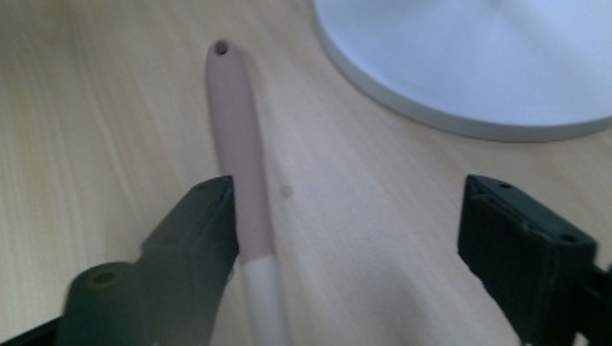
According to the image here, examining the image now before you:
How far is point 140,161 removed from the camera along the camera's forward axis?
186 millimetres

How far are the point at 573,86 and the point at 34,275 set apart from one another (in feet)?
0.85

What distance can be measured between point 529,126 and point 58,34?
0.28 metres

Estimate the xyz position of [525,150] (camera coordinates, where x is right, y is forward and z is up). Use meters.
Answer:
(0.103, 0.169, 0.010)

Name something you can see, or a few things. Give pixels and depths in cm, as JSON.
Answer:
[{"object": "pink spatula", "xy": [246, 184], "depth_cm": 16.8}]

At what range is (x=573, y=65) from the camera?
17.6 cm

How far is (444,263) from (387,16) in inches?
5.33

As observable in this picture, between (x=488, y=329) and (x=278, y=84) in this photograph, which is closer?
(x=488, y=329)

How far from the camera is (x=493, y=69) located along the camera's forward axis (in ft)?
0.59

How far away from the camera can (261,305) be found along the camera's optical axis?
0.14m

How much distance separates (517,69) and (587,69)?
32 millimetres

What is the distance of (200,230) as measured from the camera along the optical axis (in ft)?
0.25

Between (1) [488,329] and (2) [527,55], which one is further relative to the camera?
(2) [527,55]

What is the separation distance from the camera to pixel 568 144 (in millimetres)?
169

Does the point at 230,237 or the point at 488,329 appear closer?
the point at 230,237

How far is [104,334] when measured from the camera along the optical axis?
5.3 cm

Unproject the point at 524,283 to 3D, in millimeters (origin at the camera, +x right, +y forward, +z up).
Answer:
(44, 72, -22)

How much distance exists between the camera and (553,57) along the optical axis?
179 millimetres
